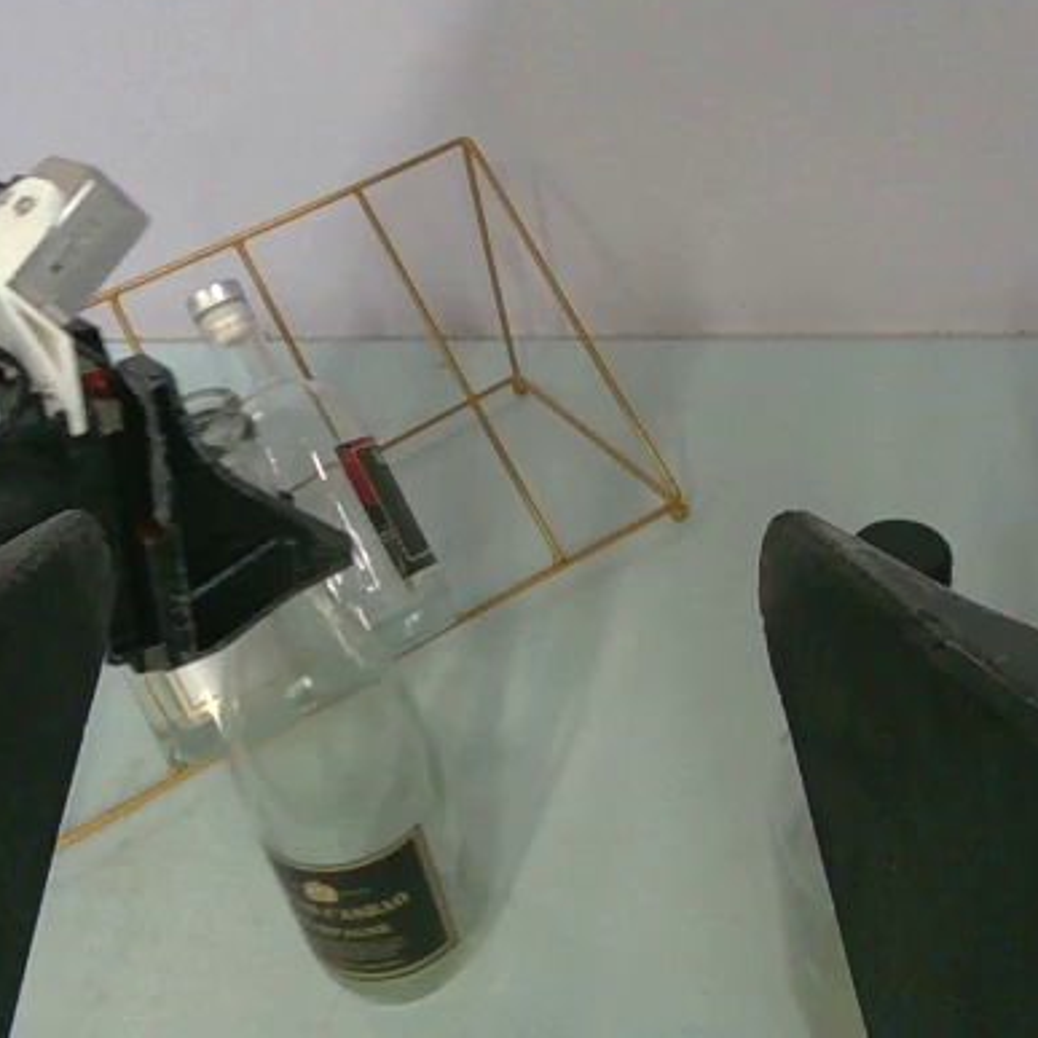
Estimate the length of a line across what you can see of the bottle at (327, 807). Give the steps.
True span ≈ 7.6 cm
Endpoints: (259, 834), (436, 765)
Span in the image = √((436 - 259)² + (834 - 765)²) = 190 px
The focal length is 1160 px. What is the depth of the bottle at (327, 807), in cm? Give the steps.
Depth = focal length · true span / span in the image = 1160 · 7.6 / 190 = 46.4 cm
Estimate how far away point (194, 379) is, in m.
1.022
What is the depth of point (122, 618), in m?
0.356
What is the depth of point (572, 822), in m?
0.576
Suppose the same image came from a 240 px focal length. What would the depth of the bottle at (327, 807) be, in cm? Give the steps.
Depth = focal length · true span / span in the image = 240 · 7.6 / 190 = 9.6 cm
